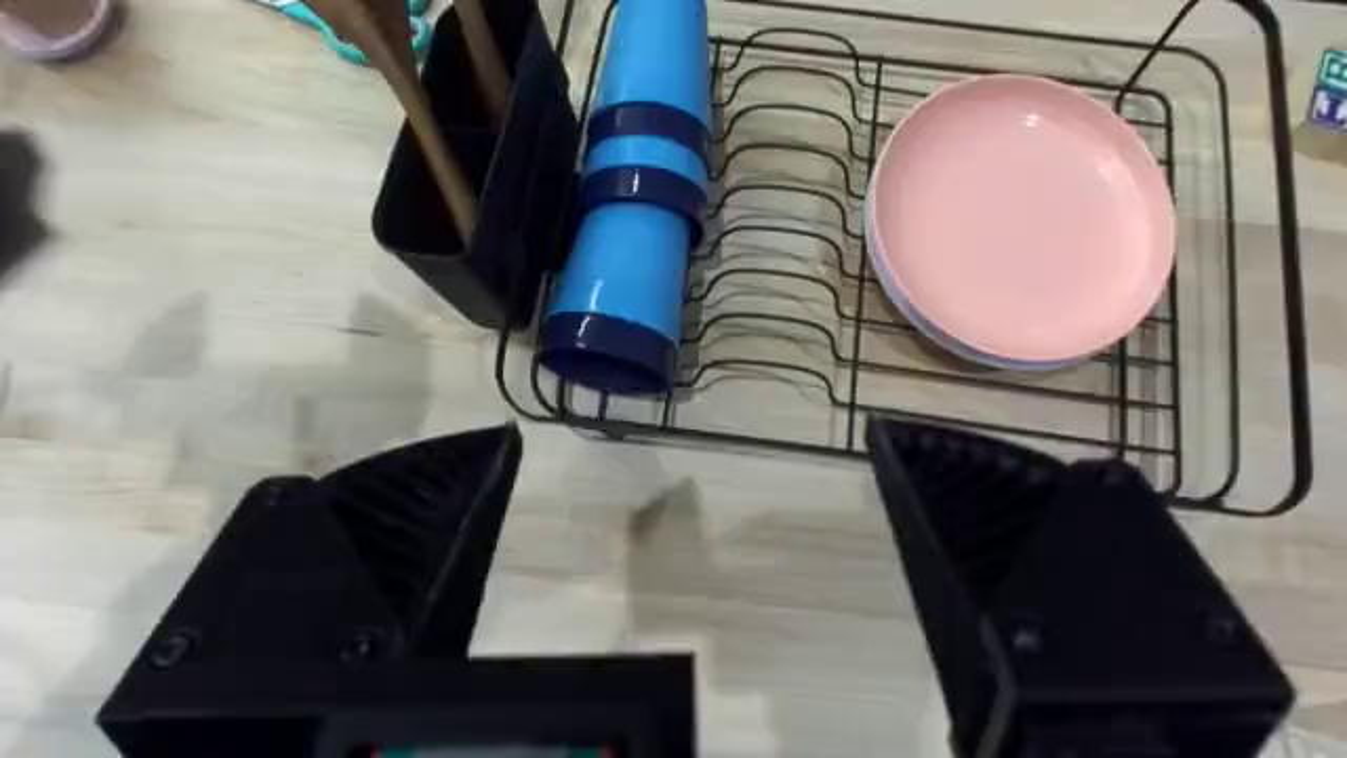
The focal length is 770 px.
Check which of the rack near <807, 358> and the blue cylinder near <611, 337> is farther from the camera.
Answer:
rack
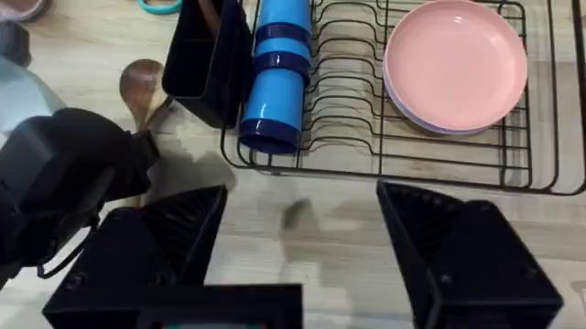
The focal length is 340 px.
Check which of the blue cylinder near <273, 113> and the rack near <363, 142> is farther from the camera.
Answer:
rack
